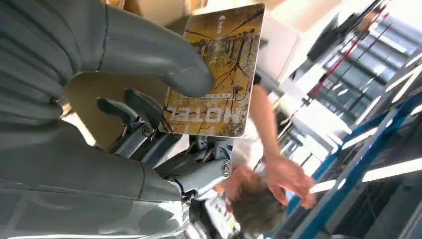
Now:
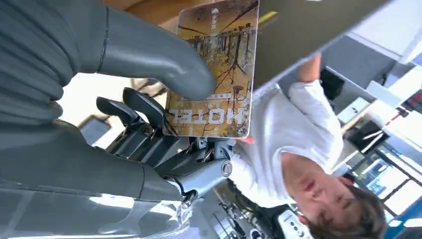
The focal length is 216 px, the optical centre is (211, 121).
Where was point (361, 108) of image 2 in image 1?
[274, 100]
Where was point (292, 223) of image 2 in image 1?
[216, 206]
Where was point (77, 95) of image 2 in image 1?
out of view
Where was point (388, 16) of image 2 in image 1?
[267, 48]
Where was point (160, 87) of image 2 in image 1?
[72, 110]
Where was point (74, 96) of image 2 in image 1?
out of view
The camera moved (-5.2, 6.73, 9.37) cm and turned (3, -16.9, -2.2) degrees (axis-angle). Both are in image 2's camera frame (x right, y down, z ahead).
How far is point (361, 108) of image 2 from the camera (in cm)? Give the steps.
In image 1: (274, 100)
Lens distortion: small
Without the rotation = (274, 100) rotated by (-3, 16.9, 2.2) degrees = (352, 113)
Shift in x = 352 - 361 = -9 px, too small to triangulate
Depth by eye ≈ 247.6 cm
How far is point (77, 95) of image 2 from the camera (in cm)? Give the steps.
In image 1: out of view, so can't triangulate
Depth by eye ≈ 38.1 cm
